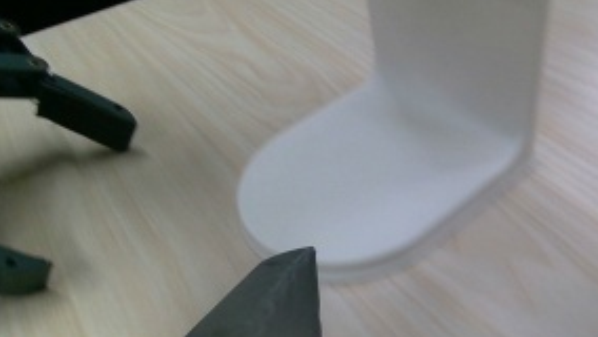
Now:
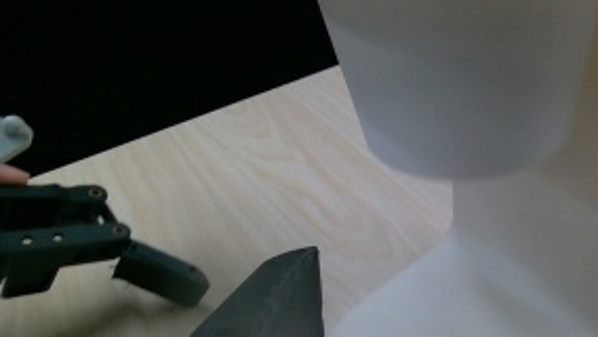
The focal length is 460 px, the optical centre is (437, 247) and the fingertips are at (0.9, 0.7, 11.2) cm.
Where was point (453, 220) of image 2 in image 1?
[374, 57]
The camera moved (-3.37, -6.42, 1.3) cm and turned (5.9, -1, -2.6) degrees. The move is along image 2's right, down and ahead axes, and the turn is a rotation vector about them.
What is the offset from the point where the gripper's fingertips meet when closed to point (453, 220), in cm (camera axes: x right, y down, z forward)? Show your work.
Match in image 1: (374, 57)
Lens distortion: small
With the camera's turn undone = (374, 57) rotated by (-5.9, 1, 2.6) degrees = (392, 108)
Parallax in y = 108 − 220 = -112 px
Pixels from centre = 108 − 247 = -139 px
Depth = (focal length × move down − pixels from centre × move ahead) / parallax = (460 × (-6.42) − (-139) × 1.3) / (-112) = (-2953.2 − (-180.7)) / (-112) = -2772.5 / (-112) = 24.8 cm
Right of the camera = (x − centre x) × depth / focal length = (453 − 437) × 24.8 / 460 = 0.9 cm
Down from the camera = (y − centre y) × depth / focal length = (220 − 247) × 24.8 / 460 = -1.5 cm
Offset = (right, down, depth) − fingertips = (0.9, -1.5, 24.8) − (0.9, 0.7, 11.2) = (0.0, -2.2, 13.6) cm
If I closed now, would that point be between the fingertips? no
